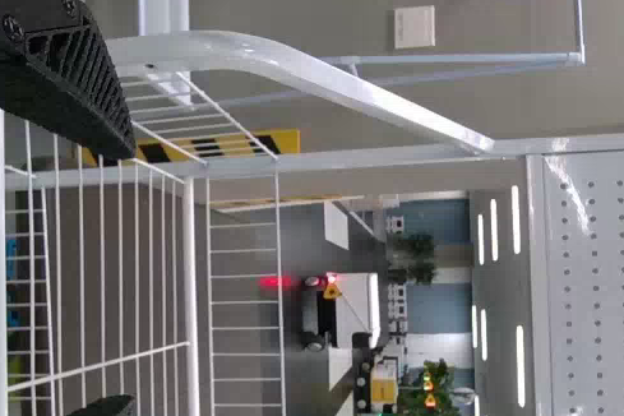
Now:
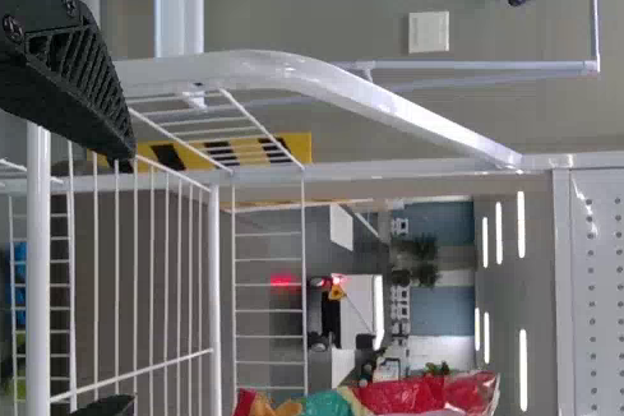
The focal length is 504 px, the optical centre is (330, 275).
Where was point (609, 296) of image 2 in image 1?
[585, 282]
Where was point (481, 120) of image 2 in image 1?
[469, 114]
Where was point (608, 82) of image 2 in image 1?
[594, 74]
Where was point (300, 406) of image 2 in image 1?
moved
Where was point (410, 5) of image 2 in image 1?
[394, 2]
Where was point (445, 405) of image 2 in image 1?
moved
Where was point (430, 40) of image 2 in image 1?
[416, 35]
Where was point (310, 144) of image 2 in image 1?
[298, 141]
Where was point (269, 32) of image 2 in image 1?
[256, 30]
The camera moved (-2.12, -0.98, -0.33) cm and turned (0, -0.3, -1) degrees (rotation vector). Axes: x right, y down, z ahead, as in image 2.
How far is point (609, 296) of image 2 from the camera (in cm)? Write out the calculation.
In image 1: (585, 282)
Lens distortion: small
With the camera's turn undone = (585, 282) rotated by (0, 0.3, 1) degrees = (588, 287)
Shift in x = 588 - 609 = -21 px
Pixels from centre = 588 - 330 = 258 px
Depth = (focal length * move right - pixels from centre * move ahead) / shift = (504 * (-2.12) - 258 * (-0.33)) / (-21) = (-1068.48 - (-85.14)) / (-21) = -983.34 / (-21) = 46.8 cm
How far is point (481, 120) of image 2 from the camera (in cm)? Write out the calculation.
In image 1: (469, 114)
Lens distortion: small
With the camera's turn undone = (469, 114) rotated by (0, 0.3, 1) degrees = (475, 116)
Shift in x = 475 - 481 = -6 px, too small to triangulate
Estimated depth ≈ 145.7 cm
